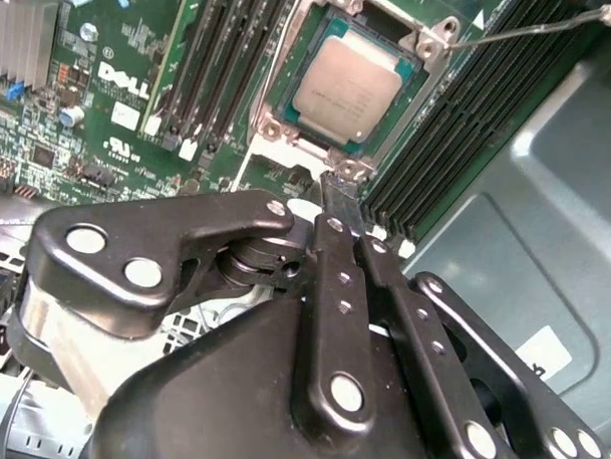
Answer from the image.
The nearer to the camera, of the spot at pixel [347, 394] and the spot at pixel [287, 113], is the spot at pixel [347, 394].
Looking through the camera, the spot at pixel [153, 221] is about 3 inches away.
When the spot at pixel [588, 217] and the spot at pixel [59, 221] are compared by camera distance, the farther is the spot at pixel [588, 217].
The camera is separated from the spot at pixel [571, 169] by 7 inches.
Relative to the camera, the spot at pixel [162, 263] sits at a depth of 3 inches.
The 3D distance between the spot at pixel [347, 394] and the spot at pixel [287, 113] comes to 6 inches.
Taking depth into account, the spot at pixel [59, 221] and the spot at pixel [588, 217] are 7 inches apart.
